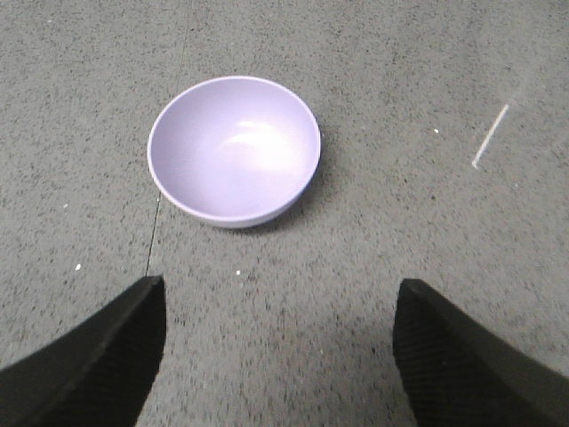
Q: What is the depth gap between the gripper fingertips and the bowl, along the approach direction only (mm)? Leave out the unit.
A: 280
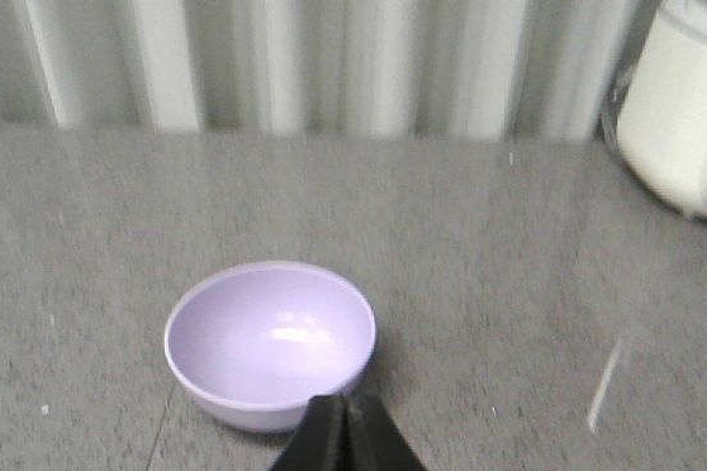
Q: What is the depth gap between the gripper fingertips and the bowl, along the approach direction only (mm)? Leave out the unit.
A: 304
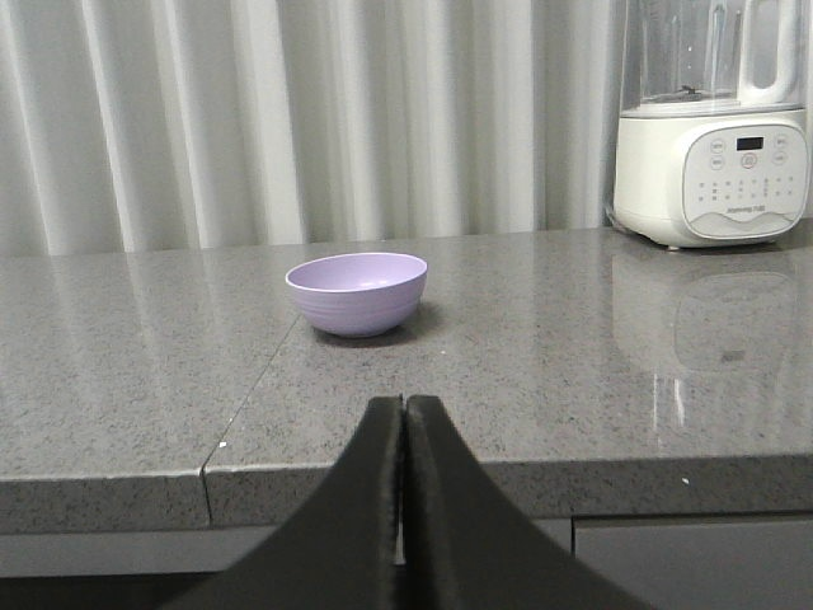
Q: What is the depth gap between the gripper fingertips and the bowl, along the approach direction only (mm)? Leave out the unit.
A: 385
